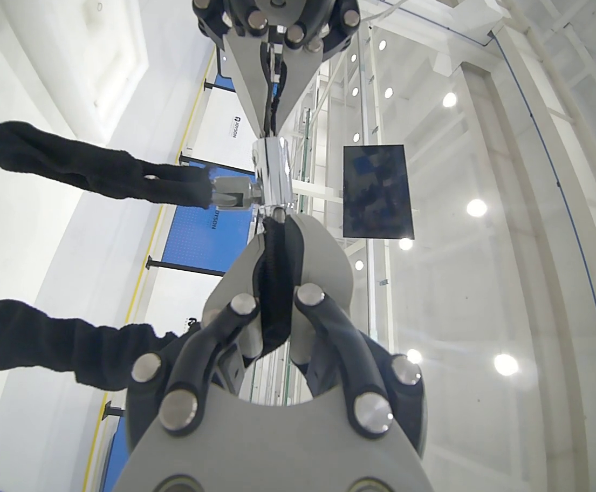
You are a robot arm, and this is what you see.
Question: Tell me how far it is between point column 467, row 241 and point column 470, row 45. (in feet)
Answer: 9.5

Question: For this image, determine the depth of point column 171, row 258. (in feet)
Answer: 9.1

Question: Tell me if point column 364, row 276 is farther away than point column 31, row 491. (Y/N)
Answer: Y

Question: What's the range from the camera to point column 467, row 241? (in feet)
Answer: 11.8

